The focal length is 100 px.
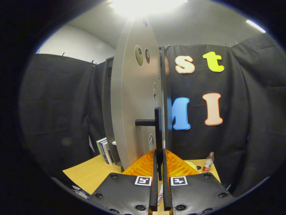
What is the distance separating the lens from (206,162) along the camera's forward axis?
436mm

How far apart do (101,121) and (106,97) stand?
1.900 ft

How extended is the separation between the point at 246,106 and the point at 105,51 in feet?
7.938

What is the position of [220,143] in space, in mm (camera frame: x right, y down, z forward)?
(631, 347, 578)

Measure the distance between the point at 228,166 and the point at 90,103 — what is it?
172.6cm

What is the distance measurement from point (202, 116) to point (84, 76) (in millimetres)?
1446

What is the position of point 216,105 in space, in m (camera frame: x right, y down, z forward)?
(0.572, -0.027, 0.612)

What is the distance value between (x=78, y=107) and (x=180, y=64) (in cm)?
119.7

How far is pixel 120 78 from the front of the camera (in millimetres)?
99

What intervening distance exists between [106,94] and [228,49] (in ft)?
3.853

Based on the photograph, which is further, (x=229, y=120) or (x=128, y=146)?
(x=229, y=120)

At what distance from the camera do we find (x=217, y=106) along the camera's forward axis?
0.608 m

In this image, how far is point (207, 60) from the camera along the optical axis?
2.067ft

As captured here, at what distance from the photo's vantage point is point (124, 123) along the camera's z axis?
102 mm

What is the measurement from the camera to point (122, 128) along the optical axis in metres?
0.100

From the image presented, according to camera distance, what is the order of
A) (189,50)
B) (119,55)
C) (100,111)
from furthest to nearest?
(100,111), (189,50), (119,55)

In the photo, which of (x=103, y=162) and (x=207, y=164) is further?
(x=103, y=162)

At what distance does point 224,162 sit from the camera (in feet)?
1.714

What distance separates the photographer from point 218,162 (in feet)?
1.823

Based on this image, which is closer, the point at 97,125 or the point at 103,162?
the point at 103,162

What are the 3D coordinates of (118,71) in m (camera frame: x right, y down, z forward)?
(-0.028, -0.044, 0.099)

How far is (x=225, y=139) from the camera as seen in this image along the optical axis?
55.5cm

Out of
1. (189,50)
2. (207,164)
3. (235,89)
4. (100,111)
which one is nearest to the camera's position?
(207,164)
